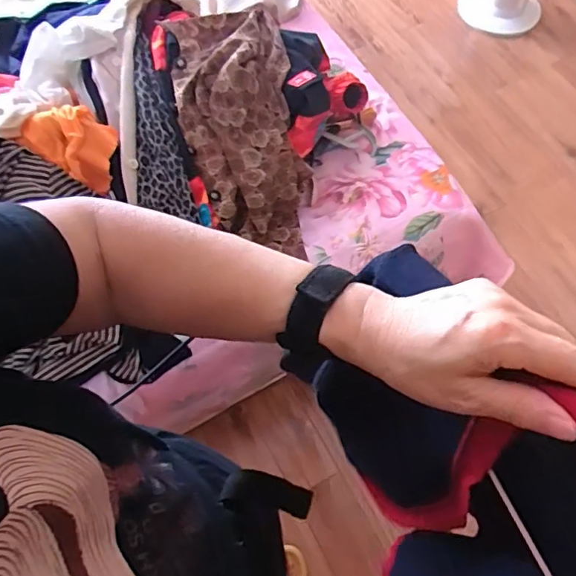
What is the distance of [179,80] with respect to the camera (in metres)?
0.86

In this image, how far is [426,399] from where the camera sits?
28.4cm

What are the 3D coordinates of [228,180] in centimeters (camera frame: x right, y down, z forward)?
(-10.0, -17.9, 87.4)

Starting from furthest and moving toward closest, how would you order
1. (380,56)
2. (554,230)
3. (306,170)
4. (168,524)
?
(380,56) > (554,230) > (306,170) > (168,524)

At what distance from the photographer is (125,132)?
0.87 meters

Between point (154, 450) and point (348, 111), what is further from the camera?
point (348, 111)

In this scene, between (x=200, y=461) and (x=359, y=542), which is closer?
(x=200, y=461)

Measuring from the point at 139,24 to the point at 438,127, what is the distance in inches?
41.47

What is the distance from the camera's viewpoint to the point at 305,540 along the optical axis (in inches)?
48.50

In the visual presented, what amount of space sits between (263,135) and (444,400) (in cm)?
67.5

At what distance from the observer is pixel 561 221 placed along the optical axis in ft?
5.04

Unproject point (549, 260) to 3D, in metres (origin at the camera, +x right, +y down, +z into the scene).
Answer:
(0.736, -0.077, 1.473)

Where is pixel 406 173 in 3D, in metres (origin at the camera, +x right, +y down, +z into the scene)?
(0.228, -0.220, 1.003)

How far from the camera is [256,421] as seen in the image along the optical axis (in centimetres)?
130.8

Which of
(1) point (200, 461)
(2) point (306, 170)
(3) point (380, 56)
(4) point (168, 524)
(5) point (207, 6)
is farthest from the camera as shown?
(3) point (380, 56)

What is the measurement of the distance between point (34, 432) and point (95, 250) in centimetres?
11.2

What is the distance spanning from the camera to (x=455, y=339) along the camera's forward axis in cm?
26.6

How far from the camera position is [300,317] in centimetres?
30.5

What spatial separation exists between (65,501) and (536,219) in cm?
154.9

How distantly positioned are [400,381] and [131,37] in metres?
0.85

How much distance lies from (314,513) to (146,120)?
0.94 meters

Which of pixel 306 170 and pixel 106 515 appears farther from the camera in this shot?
pixel 306 170

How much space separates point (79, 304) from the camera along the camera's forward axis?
318mm
